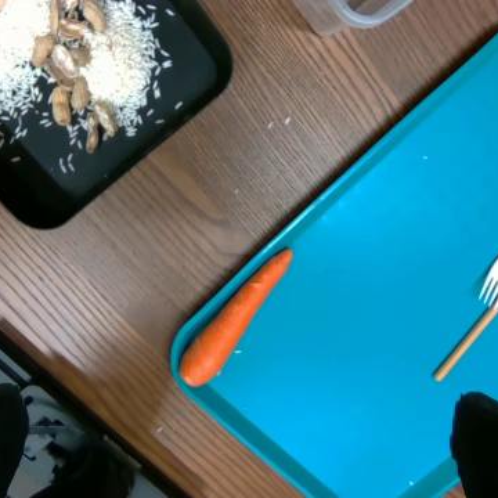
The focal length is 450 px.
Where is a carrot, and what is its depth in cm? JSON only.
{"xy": [213, 346], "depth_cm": 35.9}
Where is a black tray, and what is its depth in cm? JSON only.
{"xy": [43, 192], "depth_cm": 34.2}
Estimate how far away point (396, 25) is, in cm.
32.9
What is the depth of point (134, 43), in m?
0.311
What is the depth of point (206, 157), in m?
0.344
